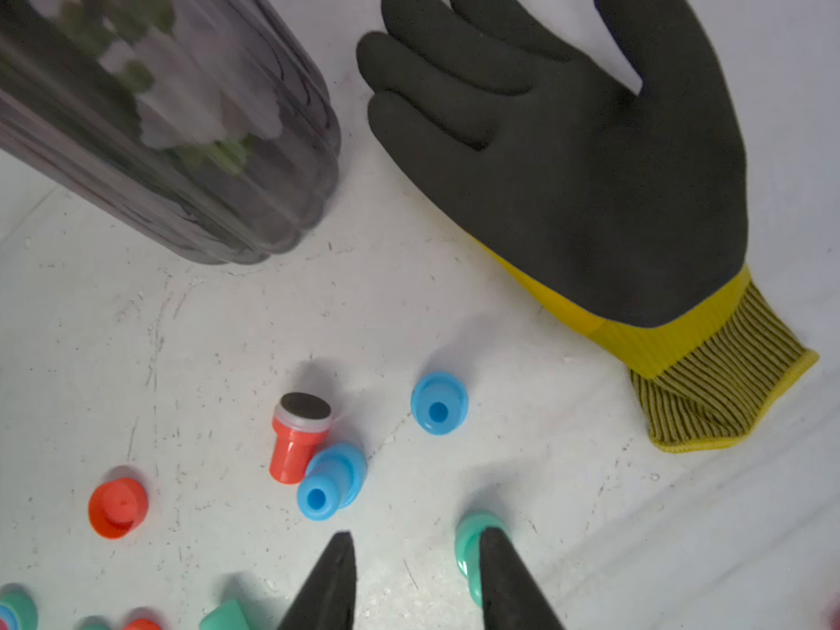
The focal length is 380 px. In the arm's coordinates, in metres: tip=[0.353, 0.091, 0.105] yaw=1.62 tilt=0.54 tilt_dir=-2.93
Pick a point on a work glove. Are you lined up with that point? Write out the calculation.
Work glove: pixel (593, 180)
Going straight down, the gripper lands at: (434, 458)
Gap right in the image ≈ 0.070 m
Gap up in the image ≈ 0.118 m
Image right, in the arm's axes = (cos(yaw), sin(yaw)) = (cos(1.62), sin(1.62)) = (-0.049, 0.999)
Image up, in the arm's axes = (-sin(yaw), cos(yaw)) = (-0.999, -0.049)
Move = gap right × image right + gap up × image up = 0.070 × (-0.049, 0.999) + 0.118 × (-0.999, -0.049) = (-0.121, 0.064) m
Goal = tip + move = (0.353, 0.091) + (-0.121, 0.064) = (0.232, 0.155) m
Length of the move = √((-0.121)² + 0.064²) = 0.137 m
Lined up (within 0.02 m)? 0.137 ≥ 0.02, so no
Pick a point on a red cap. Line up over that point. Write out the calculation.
Red cap: pixel (119, 498)
Going straight down, the gripper lands at: (434, 458)
Gap right in the image ≈ -0.161 m
Gap up in the image ≈ -0.025 m
Image right, in the arm's axes = (cos(yaw), sin(yaw)) = (cos(1.62), sin(1.62)) = (-0.049, 0.999)
Image up, in the arm's axes = (-sin(yaw), cos(yaw)) = (-0.999, -0.049)
Move = gap right × image right + gap up × image up = -0.161 × (-0.049, 0.999) + (-0.025) × (-0.999, -0.049) = (0.033, -0.160) m
Goal = tip + move = (0.353, 0.091) + (0.033, -0.160) = (0.386, -0.069) m
Length of the move = √(0.033² + (-0.160)²) = 0.163 m
Lined up before the move (within 0.02 m)? 0.163 ≥ 0.02, so no
